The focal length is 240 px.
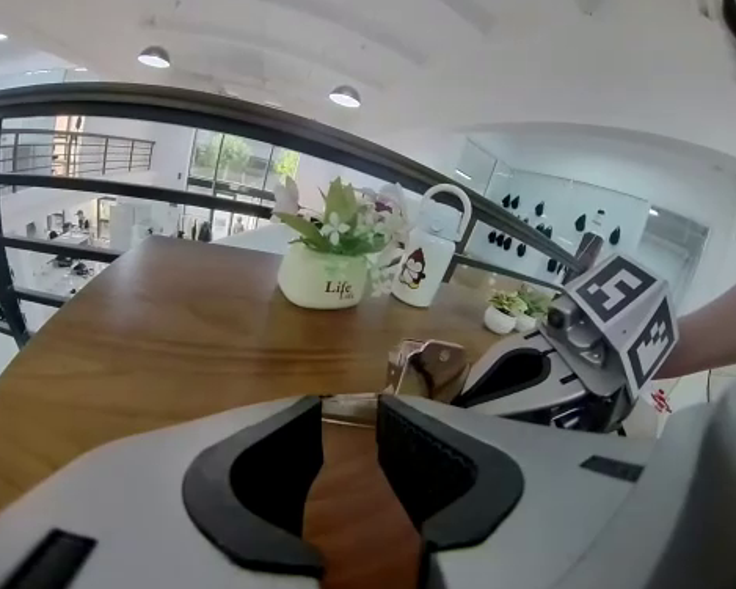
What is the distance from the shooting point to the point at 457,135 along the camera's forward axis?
9.120ft

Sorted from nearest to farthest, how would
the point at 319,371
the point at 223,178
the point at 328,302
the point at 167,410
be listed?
1. the point at 167,410
2. the point at 319,371
3. the point at 328,302
4. the point at 223,178

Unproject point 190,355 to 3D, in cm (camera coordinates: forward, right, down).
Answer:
(17.1, -15.1, 5.5)

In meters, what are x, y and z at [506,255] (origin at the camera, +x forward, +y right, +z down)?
(3.842, 2.434, -0.662)

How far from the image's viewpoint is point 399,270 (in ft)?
1.429

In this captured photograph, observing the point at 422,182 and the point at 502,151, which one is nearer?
the point at 422,182

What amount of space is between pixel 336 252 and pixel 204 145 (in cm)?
631.9

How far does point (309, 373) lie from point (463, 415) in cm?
15.6

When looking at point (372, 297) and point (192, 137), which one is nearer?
point (372, 297)

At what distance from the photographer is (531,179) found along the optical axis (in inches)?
137.94

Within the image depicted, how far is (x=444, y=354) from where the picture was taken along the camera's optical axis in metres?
0.165

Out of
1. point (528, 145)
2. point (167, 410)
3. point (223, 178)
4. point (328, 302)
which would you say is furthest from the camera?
point (223, 178)

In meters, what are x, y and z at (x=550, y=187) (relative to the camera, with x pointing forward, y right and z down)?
(3.238, 3.086, -1.730)

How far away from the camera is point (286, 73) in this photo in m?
3.512

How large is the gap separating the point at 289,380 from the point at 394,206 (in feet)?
0.717

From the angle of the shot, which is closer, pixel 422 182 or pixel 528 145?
pixel 422 182

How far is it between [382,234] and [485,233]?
15.349 ft

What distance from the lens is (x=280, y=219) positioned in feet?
0.703

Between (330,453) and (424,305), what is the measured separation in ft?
1.082

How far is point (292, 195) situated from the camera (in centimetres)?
25.1

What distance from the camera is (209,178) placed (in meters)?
4.530

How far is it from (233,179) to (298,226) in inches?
237.01

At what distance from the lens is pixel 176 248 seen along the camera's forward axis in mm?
320
